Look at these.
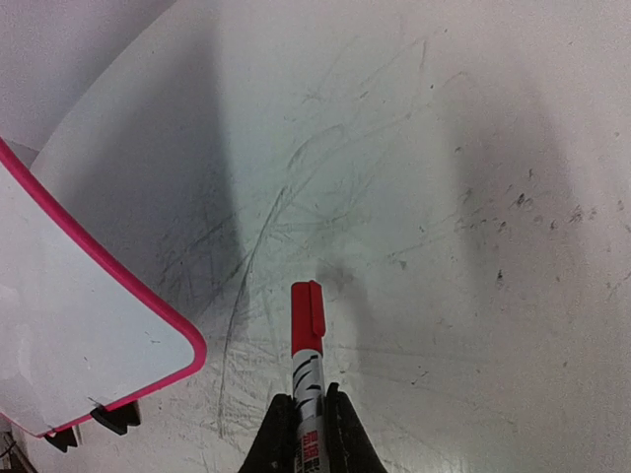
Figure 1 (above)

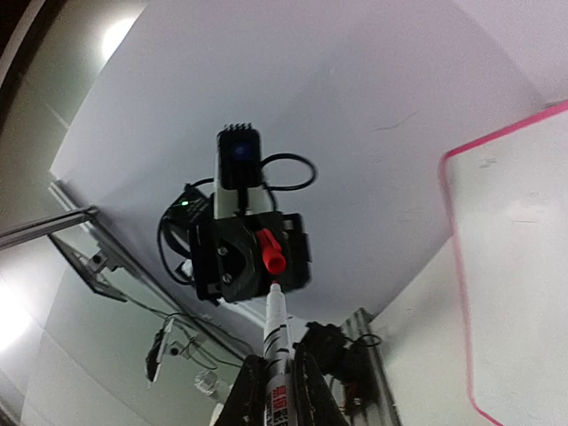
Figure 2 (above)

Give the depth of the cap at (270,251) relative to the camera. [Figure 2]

Approximately 17.3 cm.

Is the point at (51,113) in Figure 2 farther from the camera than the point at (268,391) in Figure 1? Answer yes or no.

Yes.

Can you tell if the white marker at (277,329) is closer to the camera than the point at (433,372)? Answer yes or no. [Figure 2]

Yes.

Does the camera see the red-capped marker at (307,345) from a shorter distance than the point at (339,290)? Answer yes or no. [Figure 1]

Yes.

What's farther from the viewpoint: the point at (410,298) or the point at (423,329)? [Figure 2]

The point at (410,298).

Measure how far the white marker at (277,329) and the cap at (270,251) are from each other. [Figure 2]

Approximately 6.9 cm.

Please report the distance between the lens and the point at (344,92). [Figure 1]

Approximately 19.1 cm.

